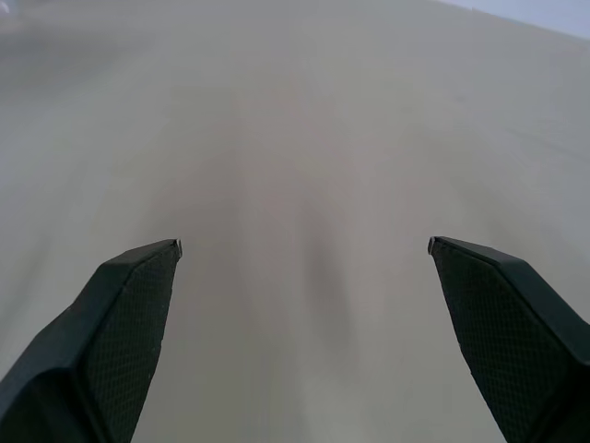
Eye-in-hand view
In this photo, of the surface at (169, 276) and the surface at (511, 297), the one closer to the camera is the surface at (511, 297).
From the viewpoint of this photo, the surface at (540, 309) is 2.5 inches away.
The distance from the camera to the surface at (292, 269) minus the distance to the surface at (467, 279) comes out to 4.4 inches.
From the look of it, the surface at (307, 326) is 6.7 inches from the camera.
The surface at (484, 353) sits 3.0 inches from the camera.
